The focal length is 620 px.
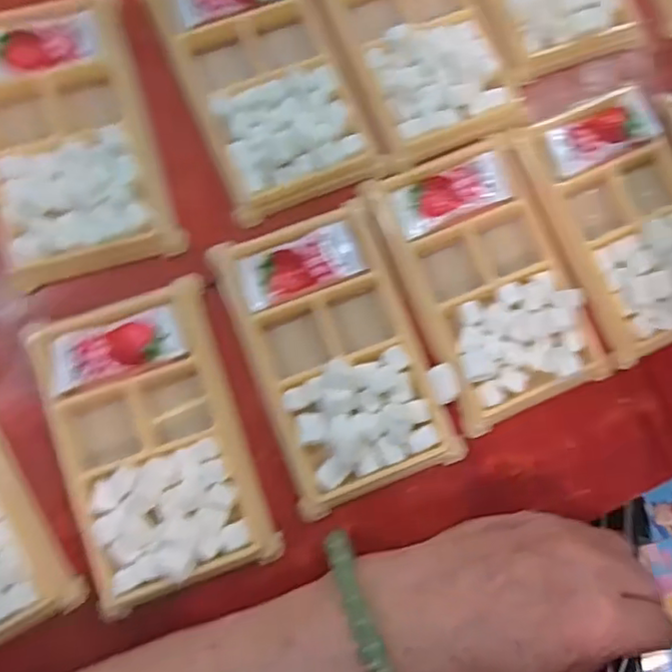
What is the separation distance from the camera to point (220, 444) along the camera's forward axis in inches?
11.73

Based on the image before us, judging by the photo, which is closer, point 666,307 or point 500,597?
point 500,597

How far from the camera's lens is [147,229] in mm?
310

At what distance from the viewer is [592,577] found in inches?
9.24

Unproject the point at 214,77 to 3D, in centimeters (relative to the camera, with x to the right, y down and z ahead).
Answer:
(-5.9, -13.0, 32.7)

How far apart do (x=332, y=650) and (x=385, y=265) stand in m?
0.174

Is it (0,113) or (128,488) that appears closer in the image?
(128,488)

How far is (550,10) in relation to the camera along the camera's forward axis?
317 mm

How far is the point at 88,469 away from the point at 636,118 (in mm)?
319

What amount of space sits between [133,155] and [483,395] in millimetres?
204

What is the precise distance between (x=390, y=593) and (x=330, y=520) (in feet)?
0.192

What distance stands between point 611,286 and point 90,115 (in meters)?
0.269

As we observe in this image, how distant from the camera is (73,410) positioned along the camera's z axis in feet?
0.982

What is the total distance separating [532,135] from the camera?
310mm

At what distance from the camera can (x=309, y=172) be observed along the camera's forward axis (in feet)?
1.032

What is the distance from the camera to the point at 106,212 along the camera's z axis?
311 millimetres

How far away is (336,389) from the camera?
294mm

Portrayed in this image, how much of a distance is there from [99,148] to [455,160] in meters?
0.172

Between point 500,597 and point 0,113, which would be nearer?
point 500,597

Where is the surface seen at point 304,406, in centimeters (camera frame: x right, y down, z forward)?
(-1.3, 3.3, 29.6)

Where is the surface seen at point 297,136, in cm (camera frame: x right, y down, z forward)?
(-1.7, -9.8, 31.2)

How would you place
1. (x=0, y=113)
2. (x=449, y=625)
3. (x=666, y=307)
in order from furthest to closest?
(x=0, y=113) → (x=666, y=307) → (x=449, y=625)

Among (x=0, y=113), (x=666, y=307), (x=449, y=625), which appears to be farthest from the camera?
(x=0, y=113)
